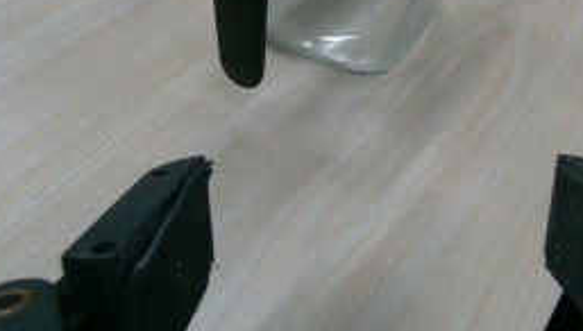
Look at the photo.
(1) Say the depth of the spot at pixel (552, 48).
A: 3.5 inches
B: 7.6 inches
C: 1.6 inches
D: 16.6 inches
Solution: B
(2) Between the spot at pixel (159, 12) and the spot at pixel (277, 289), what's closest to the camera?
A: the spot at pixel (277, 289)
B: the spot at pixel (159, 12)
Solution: A
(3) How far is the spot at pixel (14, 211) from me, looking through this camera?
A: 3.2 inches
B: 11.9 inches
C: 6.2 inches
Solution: C
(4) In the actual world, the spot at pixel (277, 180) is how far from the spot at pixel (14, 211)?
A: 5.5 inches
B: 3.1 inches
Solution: B
